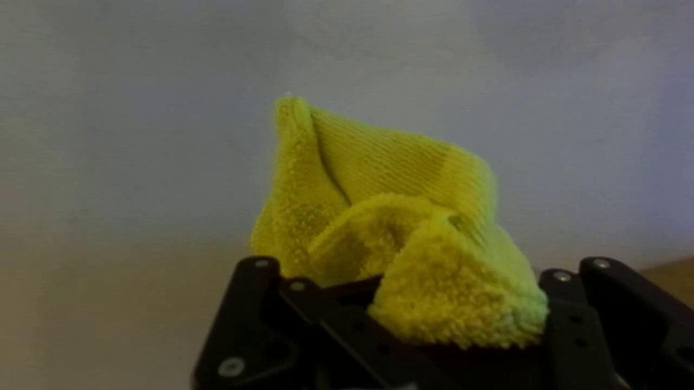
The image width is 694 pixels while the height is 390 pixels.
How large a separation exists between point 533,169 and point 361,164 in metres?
0.171

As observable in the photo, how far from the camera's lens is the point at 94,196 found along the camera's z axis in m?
0.276

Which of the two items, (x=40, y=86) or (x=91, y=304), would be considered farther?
(x=91, y=304)

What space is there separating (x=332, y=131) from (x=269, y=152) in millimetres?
118

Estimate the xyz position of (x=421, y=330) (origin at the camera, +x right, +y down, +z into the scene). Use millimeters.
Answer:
(17, 31, 94)

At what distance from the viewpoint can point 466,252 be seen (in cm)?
10.4

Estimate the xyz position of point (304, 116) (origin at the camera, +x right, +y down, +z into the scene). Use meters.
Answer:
(-0.018, -0.032, 0.159)

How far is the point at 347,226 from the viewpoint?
13.9 centimetres

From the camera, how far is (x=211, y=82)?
0.253 m

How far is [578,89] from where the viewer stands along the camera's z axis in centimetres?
25.7

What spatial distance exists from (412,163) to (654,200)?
23.8cm

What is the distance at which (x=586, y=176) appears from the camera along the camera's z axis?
27.4cm

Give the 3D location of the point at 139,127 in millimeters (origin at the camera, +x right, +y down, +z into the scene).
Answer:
(-138, -46, 262)

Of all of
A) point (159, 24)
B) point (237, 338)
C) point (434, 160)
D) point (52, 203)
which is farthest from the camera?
point (52, 203)

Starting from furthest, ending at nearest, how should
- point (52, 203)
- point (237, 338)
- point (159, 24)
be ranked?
point (52, 203) → point (159, 24) → point (237, 338)

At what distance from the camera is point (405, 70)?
251 mm

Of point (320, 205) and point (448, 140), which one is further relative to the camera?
point (448, 140)

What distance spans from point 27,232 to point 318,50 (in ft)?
0.798

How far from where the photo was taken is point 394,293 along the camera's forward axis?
0.108 metres

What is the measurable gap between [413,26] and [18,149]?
27.1 cm

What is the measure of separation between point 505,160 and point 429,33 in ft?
0.321

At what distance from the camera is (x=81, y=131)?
0.861ft

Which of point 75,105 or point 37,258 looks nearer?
point 75,105
